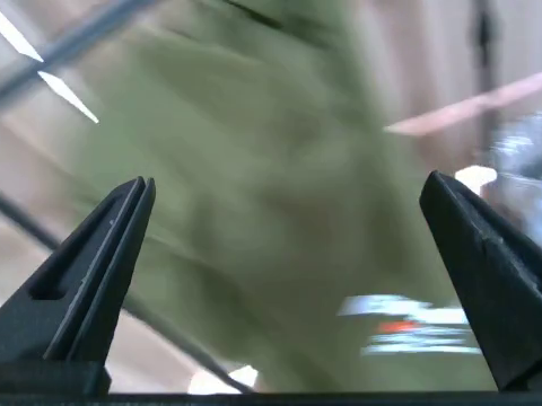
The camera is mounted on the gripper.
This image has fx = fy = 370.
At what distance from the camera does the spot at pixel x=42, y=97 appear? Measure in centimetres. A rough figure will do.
57 cm

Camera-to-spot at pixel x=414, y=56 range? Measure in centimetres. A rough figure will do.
83 cm

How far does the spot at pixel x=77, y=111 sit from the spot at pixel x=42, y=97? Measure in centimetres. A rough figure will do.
5 cm

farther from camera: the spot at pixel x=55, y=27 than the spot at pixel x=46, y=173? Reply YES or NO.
NO

